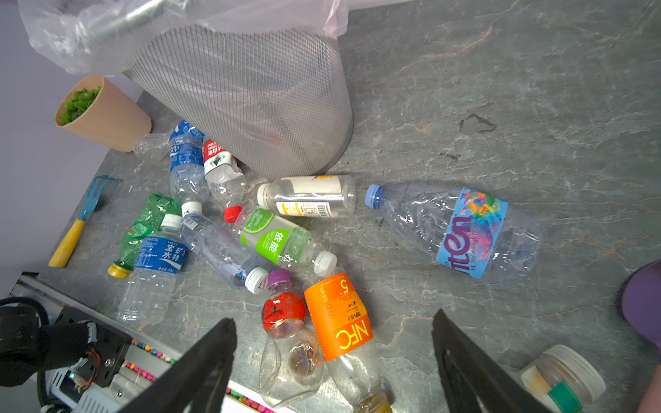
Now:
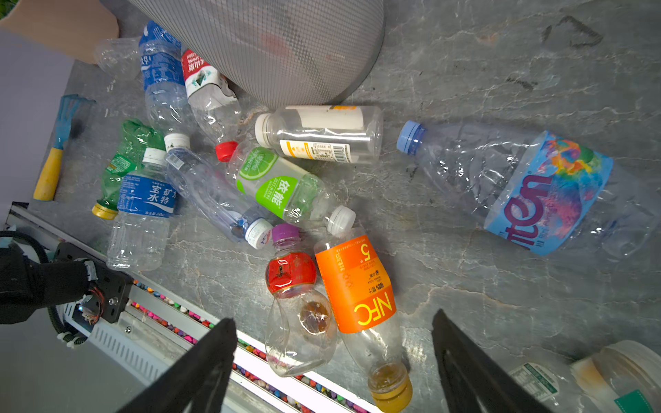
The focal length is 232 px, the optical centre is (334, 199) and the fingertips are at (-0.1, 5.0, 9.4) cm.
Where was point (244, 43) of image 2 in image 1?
[253, 138]
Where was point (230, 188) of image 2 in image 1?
[234, 243]
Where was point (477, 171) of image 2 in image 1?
[421, 217]
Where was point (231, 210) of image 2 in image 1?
[233, 263]
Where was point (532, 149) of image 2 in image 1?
[457, 199]
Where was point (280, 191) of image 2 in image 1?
[275, 241]
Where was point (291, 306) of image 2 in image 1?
[283, 342]
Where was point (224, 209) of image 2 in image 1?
[227, 262]
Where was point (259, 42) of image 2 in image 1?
[263, 137]
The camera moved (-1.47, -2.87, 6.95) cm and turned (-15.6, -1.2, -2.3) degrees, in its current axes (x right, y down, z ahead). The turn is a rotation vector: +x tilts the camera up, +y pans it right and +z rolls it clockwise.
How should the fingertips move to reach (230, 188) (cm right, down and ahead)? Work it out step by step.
In image 1: (234, 243)
Lens distortion: small, but non-square pixels can throw off triangulation
Depth ~ 28.9 cm
Right of the camera ~ -12.9 cm
Down from the camera ~ -1.2 cm
From the fingertips = (right, down, depth) - fingertips = (-12.9, -1.2, 28.9) - (-0.1, 5.0, 9.4) = (-12.8, -6.2, 19.5) cm
Between the fingers? no
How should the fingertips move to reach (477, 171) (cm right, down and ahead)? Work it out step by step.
In image 1: (421, 217)
Lens distortion: small
Corrected for the turn = (421, 217) rotated by (15.6, 1.2, 2.3) degrees = (428, 157)
Parallax in x = 428 - 477 = -49 px
Pixels from centre = 428 - 334 = 94 px
Depth = (focal length * move right - pixels from centre * move ahead) / parallax = (232 * (-1.47) - 94 * 6.95) / (-49) = (-341.04 - 653.3) / (-49) = -994.34 / (-49) = 20.3 cm
Right of the camera ~ 12.5 cm
Down from the camera ~ -2.2 cm
From the fingertips = (right, down, depth) - fingertips = (12.5, -2.2, 20.3) - (-0.1, 5.0, 9.4) = (12.6, -7.2, 10.9) cm
Between the fingers? no
